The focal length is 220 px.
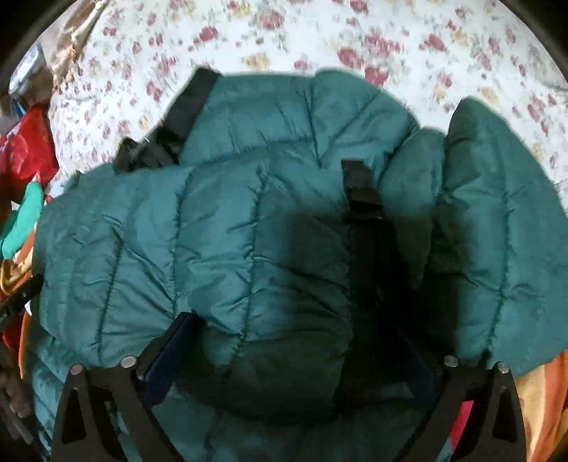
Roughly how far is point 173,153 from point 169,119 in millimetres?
38

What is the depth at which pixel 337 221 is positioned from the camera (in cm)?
10.8

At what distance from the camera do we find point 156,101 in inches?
7.22

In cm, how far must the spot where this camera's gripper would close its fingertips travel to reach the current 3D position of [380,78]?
20.5

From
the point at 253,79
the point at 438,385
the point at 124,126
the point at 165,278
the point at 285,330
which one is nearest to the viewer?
the point at 438,385

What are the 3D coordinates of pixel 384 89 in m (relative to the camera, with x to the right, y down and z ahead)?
(0.087, -0.140, 0.140)

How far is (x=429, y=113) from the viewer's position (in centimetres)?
13.8

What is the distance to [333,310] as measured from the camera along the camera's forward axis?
3.81 inches

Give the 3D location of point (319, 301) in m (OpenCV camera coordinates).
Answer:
(0.015, 0.023, 0.098)

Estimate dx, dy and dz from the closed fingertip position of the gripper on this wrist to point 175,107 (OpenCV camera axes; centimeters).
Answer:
(-10.4, -17.0, 2.6)

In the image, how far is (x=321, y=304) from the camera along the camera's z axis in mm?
98

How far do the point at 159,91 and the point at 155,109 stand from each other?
0.074ft

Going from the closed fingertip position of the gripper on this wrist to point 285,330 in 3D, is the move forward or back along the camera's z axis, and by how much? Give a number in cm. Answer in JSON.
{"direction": "back", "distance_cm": 3.3}

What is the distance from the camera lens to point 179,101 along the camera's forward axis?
156mm

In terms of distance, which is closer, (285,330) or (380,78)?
(285,330)

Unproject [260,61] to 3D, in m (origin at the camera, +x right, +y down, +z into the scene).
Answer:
(-0.024, -0.176, 0.149)

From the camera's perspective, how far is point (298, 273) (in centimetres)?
10.2

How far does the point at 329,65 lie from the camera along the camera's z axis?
0.140m

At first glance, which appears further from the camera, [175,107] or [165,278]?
[175,107]

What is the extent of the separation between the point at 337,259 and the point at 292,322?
0.117ft

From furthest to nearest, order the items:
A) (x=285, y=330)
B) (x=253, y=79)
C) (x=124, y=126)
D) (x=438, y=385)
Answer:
(x=124, y=126) → (x=253, y=79) → (x=285, y=330) → (x=438, y=385)

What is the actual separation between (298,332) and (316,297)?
0.059 ft

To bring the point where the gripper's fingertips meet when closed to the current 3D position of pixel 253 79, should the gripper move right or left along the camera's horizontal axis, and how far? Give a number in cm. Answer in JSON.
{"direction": "left", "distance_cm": 2.9}

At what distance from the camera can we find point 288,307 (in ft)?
0.323

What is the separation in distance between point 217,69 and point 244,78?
4.3 cm

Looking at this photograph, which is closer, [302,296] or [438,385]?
[438,385]

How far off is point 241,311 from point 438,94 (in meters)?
0.239
